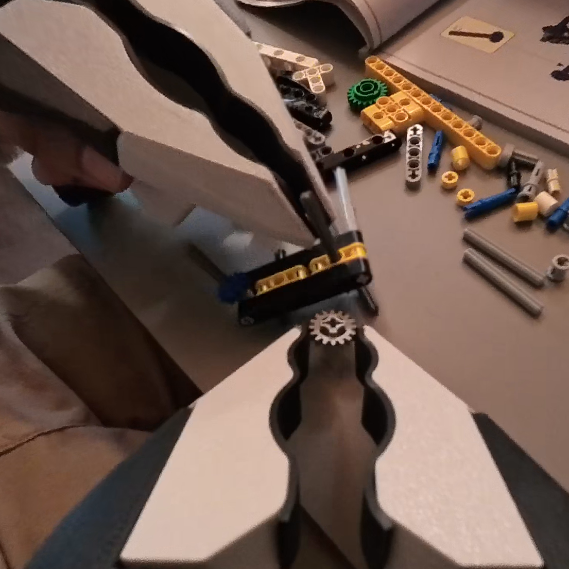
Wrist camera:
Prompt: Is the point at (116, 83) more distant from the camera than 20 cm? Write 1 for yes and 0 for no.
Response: 0

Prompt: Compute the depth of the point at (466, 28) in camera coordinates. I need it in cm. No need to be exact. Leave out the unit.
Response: 26

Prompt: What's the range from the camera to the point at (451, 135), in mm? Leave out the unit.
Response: 212

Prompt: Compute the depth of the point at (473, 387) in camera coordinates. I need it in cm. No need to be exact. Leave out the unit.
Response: 14

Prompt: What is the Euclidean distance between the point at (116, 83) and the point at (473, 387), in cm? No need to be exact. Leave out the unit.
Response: 15

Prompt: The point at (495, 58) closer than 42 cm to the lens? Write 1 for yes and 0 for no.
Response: 1

